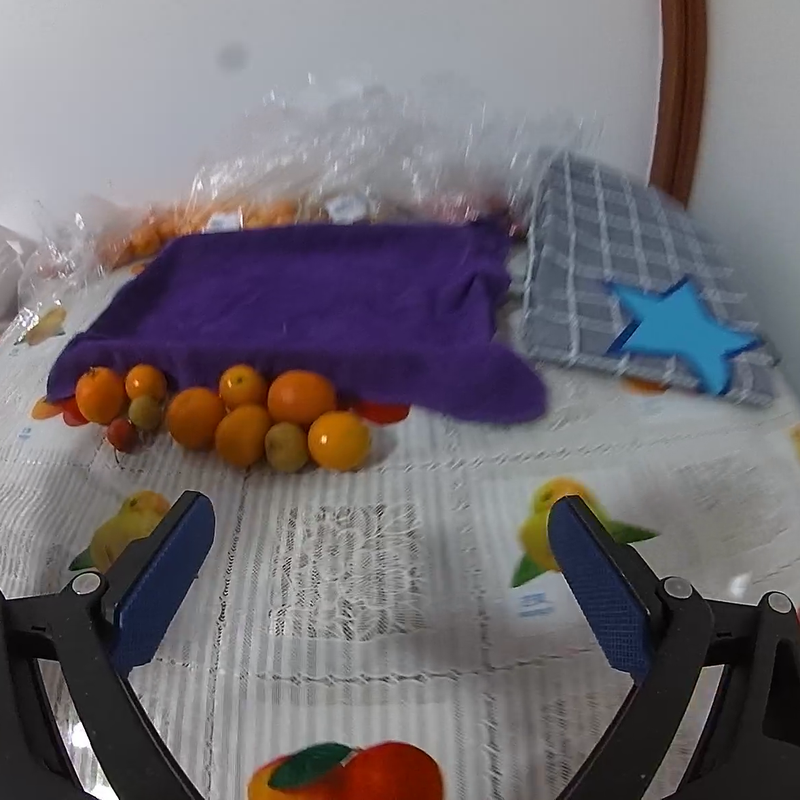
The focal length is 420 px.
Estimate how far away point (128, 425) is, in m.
0.25
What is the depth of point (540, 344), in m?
0.28
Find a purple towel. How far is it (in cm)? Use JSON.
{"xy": [389, 311], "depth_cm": 34.5}
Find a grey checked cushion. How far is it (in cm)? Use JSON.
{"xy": [600, 228], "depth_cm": 37.4}
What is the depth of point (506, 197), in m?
0.40
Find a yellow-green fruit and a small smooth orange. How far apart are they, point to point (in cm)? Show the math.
Yellow-green fruit: at (287, 443), depth ~ 22.9 cm
Small smooth orange: at (339, 443), depth ~ 22.6 cm
Gap in the image plane ~ 3.0 cm
Depth gap = 22.9 - 22.6 = 0.3 cm
Straight-line distance = sqrt(gap in the image plane**2 + depth gap**2) = sqrt(3.0**2 + 0.3**2) = 3.0 cm
